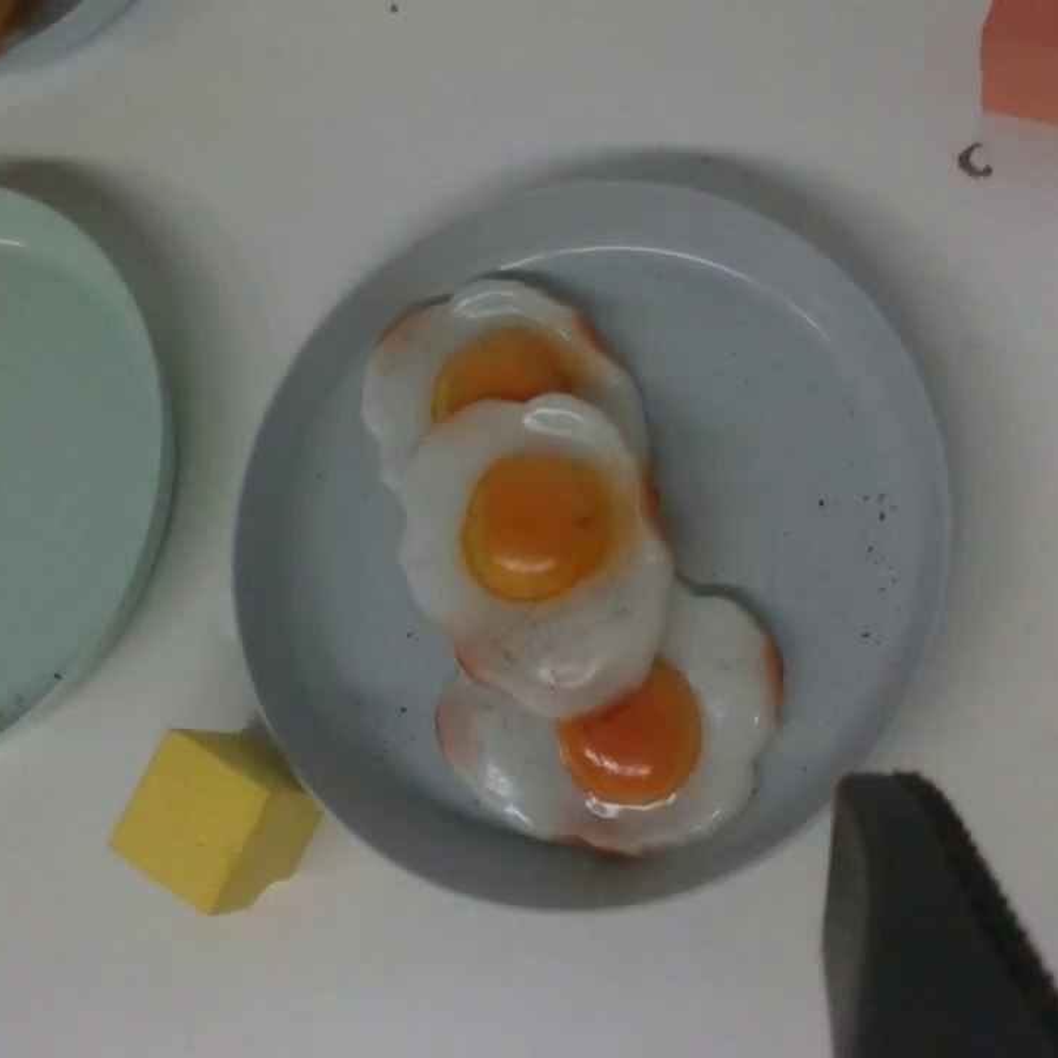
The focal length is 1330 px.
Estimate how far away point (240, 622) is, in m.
0.36
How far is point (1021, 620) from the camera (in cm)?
31.1
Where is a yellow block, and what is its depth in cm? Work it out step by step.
Position in the image: (213, 816)
Opposite edges: (149, 765), (297, 866)
Span in the image = √((297 - 149)² + (866 - 765)²) = 179 px
True span ≈ 4.8 cm
Distance from the camera = focal length · true span / span in the image = 1330 · 4.8 / 179 = 35.7 cm
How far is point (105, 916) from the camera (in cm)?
37.8
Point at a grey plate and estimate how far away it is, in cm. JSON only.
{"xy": [829, 443], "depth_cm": 33.1}
